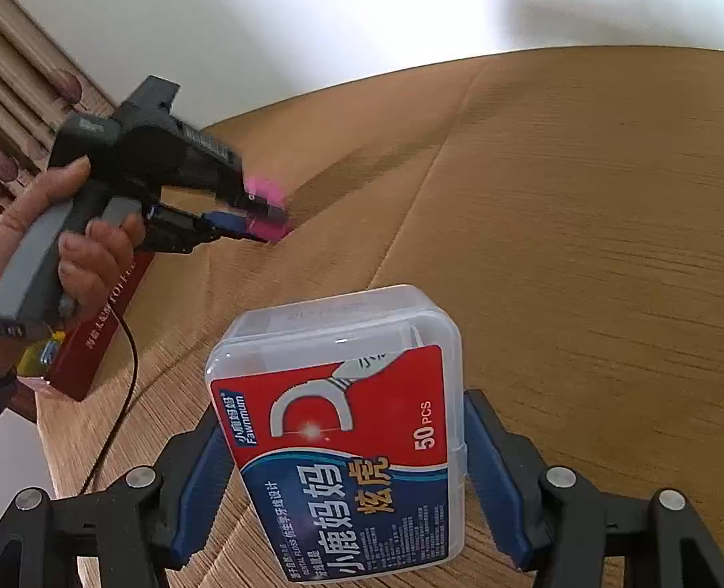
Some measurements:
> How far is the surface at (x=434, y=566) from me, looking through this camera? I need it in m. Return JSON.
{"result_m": 0.135}
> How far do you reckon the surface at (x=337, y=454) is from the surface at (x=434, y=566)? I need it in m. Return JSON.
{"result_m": 0.088}
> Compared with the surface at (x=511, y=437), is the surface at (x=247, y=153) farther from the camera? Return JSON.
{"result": true}
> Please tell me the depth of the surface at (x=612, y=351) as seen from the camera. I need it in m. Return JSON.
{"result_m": 0.148}
